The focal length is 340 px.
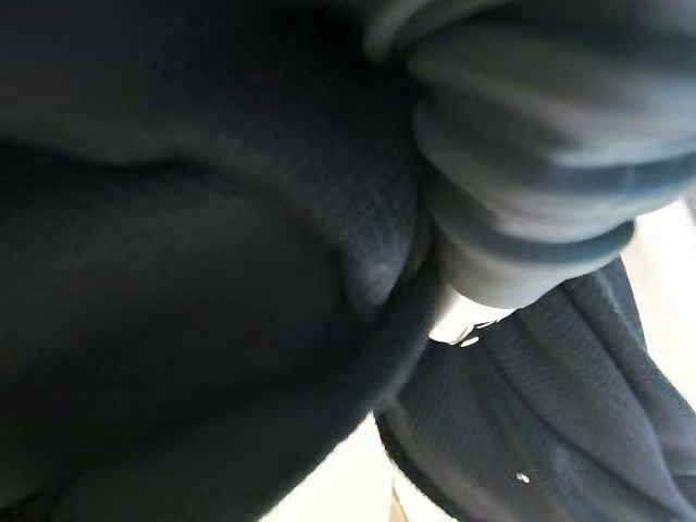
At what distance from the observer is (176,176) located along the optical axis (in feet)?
0.20

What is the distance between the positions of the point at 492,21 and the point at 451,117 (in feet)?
0.04

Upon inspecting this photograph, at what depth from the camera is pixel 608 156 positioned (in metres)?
0.04

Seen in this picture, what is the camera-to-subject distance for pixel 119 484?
2.32 inches

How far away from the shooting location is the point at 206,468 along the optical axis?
6.1 centimetres

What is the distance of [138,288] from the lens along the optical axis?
61mm

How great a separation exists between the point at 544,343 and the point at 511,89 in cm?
7.0

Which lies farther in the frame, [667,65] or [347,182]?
[347,182]

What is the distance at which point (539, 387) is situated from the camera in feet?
0.30

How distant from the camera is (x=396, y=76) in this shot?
0.06 meters

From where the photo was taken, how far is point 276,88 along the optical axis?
58mm

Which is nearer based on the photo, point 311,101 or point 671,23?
point 671,23

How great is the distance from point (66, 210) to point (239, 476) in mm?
54

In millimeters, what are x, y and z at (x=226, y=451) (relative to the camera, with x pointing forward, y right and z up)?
(63, -24, -32)

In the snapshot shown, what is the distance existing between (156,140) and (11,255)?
2.9cm

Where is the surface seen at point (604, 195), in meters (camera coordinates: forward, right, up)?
(0.046, 0.034, 0.012)

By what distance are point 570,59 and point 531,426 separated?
90mm

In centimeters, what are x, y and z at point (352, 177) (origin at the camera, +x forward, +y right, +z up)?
(6.1, 0.0, 1.9)

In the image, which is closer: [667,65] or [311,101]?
[667,65]

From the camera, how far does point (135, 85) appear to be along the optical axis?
53 mm

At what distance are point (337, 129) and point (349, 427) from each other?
0.06m
